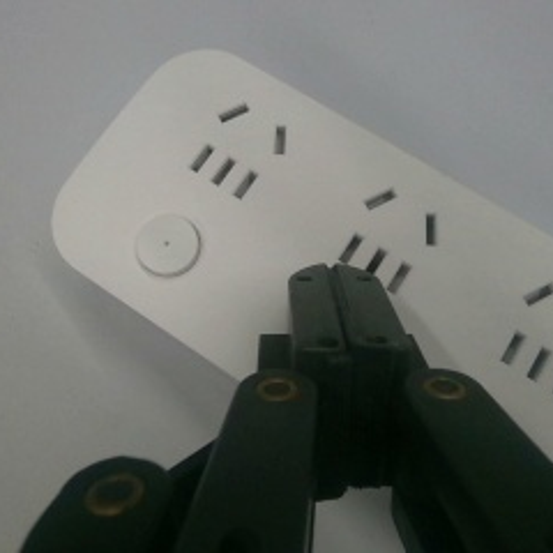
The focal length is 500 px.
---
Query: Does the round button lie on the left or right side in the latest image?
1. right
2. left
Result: 2
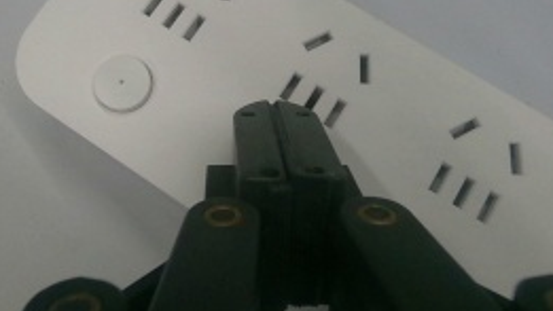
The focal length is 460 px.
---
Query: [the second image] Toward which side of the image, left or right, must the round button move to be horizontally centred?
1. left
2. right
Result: 2
